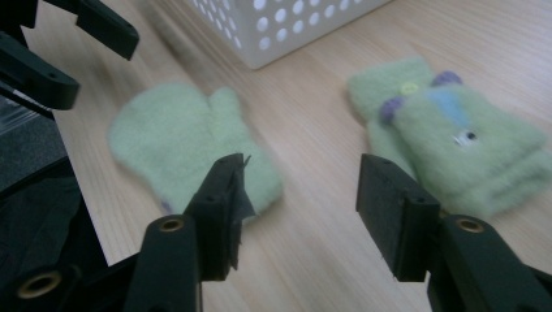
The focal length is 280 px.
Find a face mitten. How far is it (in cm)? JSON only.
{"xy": [179, 128], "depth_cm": 16.6}
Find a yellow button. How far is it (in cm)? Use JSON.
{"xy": [409, 87], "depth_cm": 17.8}
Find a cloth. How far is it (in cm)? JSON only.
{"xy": [478, 160], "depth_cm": 14.1}
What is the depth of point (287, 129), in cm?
19.0
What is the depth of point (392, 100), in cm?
16.7
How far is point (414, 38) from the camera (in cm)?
22.6
